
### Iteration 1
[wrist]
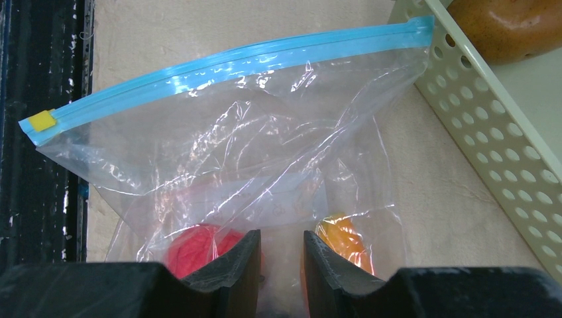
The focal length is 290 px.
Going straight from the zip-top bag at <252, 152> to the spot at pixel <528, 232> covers 8.2 in.

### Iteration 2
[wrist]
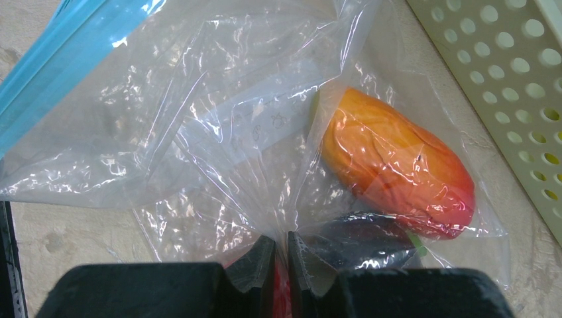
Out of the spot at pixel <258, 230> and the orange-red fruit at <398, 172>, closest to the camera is the orange-red fruit at <398, 172>.
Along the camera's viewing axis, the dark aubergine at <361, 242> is 5.9 in out.
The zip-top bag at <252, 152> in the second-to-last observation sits 9.1 in from the camera.
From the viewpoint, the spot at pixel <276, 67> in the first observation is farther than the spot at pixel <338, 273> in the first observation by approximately 2.2 in.

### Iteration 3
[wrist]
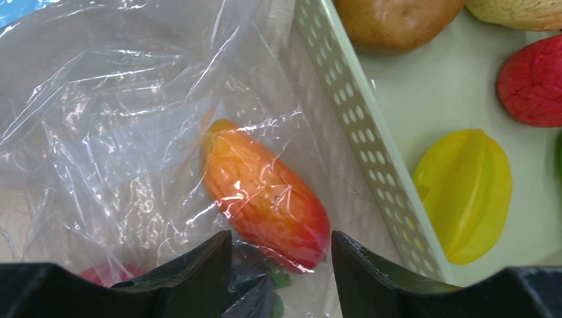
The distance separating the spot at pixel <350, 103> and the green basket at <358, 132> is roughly 0.9 in.
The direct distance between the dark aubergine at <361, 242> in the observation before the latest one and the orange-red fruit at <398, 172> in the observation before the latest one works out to 1.6 in.
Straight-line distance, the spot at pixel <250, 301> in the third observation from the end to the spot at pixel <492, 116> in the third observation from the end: 6.3 in.
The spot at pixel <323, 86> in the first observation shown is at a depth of 6.3 in.
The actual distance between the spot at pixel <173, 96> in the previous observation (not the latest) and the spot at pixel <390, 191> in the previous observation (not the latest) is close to 5.6 in.
